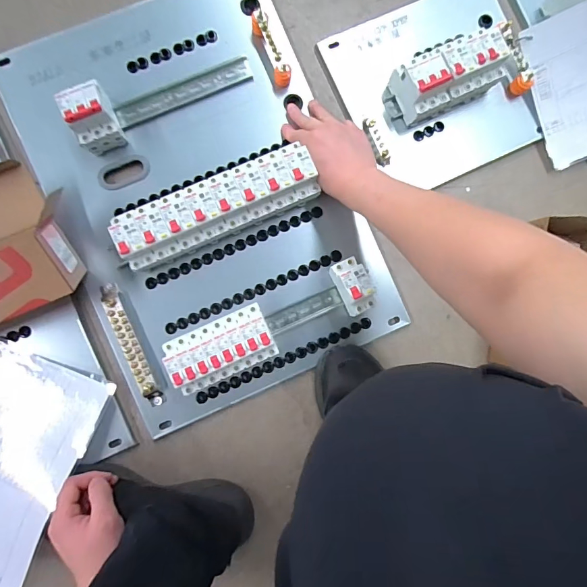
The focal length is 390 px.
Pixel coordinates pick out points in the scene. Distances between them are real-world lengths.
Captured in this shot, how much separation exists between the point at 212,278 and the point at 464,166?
0.43m

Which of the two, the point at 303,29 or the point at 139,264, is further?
the point at 303,29

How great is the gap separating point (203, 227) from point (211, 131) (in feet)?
0.53

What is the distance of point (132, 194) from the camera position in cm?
57.9

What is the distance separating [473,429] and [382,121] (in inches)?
22.45

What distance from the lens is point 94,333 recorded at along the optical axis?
57.2 cm

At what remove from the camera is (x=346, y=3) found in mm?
614

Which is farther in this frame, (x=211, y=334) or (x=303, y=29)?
(x=303, y=29)

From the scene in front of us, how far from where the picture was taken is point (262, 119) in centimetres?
59.4

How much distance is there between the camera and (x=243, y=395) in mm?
582

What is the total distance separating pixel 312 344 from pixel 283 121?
344 mm

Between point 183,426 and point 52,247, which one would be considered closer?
point 52,247

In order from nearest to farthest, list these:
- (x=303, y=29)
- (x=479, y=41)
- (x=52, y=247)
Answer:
(x=52, y=247), (x=479, y=41), (x=303, y=29)

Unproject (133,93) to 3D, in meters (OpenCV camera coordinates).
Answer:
(-0.241, -0.302, 0.585)

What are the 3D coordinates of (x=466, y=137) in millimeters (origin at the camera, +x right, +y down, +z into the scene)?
(272, -245, 609)

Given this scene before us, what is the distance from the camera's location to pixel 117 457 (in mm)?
562

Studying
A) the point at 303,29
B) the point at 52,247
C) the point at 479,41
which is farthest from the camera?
the point at 303,29

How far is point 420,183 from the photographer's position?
1.981 ft

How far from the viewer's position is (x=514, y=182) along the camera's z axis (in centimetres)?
62.2

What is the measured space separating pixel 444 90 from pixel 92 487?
0.70 meters

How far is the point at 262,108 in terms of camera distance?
23.42 inches

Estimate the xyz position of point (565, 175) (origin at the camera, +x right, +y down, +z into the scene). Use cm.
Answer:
(43.6, -19.0, 62.1)

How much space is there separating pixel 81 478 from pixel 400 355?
465 mm
